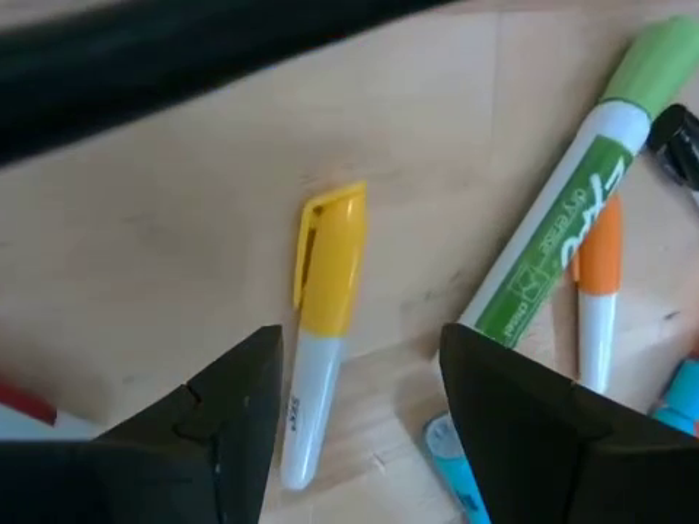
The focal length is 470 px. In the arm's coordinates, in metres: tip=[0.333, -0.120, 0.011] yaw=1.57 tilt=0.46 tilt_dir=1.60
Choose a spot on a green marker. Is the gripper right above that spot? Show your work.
Green marker: pixel (664, 56)
Where the gripper would land: (345, 331)
Offset right in the picture ≈ 0.094 m
Offset up in the picture ≈ 0.066 m
Picture right, in the arm's axes = (cos(yaw), sin(yaw)) = (cos(1.57), sin(1.57)) = (0.001, 1.000)
Picture up, in the arm's axes = (-sin(yaw), cos(yaw)) = (-1.000, 0.001)
Move = offset right · picture right + offset up · picture up = 0.094 · (0.001, 1.000) + 0.066 · (-1.000, 0.001) = (-0.066, 0.094) m
Goal = tip + move = (0.333, -0.120) + (-0.066, 0.094) = (0.267, -0.026) m
Length of the move = √((-0.066)² + 0.094²) = 0.115 m
Lined up (within 0.02 m)? 0.115 ≥ 0.02, so no
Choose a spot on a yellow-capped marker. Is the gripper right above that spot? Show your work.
Yellow-capped marker: pixel (331, 235)
Where the gripper would land: (345, 331)
Offset right in the picture ≈ -0.003 m
Offset up in the picture ≈ 0.025 m
Picture right, in the arm's axes = (cos(yaw), sin(yaw)) = (cos(1.57), sin(1.57)) = (0.001, 1.000)
Picture up, in the arm's axes = (-sin(yaw), cos(yaw)) = (-1.000, 0.001)
Move = offset right · picture right + offset up · picture up = -0.003 · (0.001, 1.000) + 0.025 · (-1.000, 0.001) = (-0.025, -0.003) m
Goal = tip + move = (0.333, -0.120) + (-0.025, -0.003) = (0.308, -0.123) m
Length of the move = √((-0.025)² + (-0.003)²) = 0.025 m
Lined up (within 0.02 m)? 0.025 ≥ 0.02, so no
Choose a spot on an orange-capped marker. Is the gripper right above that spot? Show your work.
Orange-capped marker: pixel (597, 262)
Where the gripper would land: (345, 331)
Offset right in the picture ≈ 0.094 m
Offset up in the picture ≈ 0.005 m
Picture right, in the arm's axes = (cos(yaw), sin(yaw)) = (cos(1.57), sin(1.57)) = (0.001, 1.000)
Picture up, in the arm's axes = (-sin(yaw), cos(yaw)) = (-1.000, 0.001)
Move = offset right · picture right + offset up · picture up = 0.094 · (0.001, 1.000) + 0.005 · (-1.000, 0.001) = (-0.005, 0.094) m
Goal = tip + move = (0.333, -0.120) + (-0.005, 0.094) = (0.328, -0.026) m
Length of the move = √((-0.005)² + 0.094²) = 0.094 m
Lined up (within 0.02 m)? 0.094 ≥ 0.02, so no
